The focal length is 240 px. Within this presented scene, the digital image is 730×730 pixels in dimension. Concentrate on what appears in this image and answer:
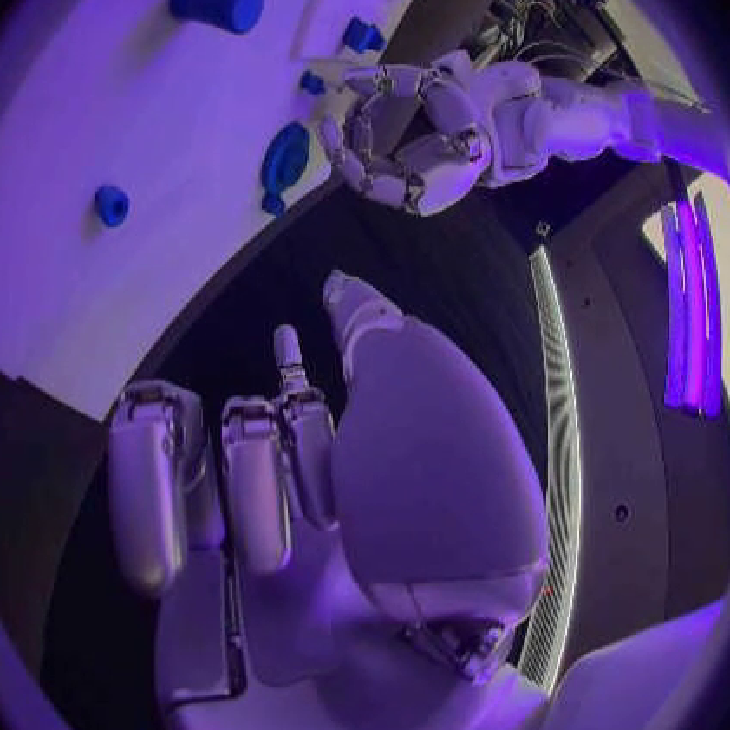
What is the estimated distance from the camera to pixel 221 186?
0.139 meters

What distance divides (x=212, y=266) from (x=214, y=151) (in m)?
0.101

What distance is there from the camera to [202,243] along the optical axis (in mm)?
158

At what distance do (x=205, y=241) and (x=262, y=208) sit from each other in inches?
2.99

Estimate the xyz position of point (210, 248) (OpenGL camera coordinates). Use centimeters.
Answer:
(-13.9, 8.6, -17.4)

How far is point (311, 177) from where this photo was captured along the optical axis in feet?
0.934

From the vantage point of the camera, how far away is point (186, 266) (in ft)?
0.503

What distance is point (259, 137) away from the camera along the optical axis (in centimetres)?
14.1

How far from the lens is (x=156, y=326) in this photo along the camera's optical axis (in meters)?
0.150

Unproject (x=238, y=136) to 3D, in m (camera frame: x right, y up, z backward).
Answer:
(-0.088, 0.132, -0.121)

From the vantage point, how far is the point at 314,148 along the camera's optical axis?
235 millimetres

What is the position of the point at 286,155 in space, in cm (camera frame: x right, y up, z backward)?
(-6.9, 15.5, -17.4)

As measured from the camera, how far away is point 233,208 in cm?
17.1

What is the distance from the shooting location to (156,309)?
0.463 ft
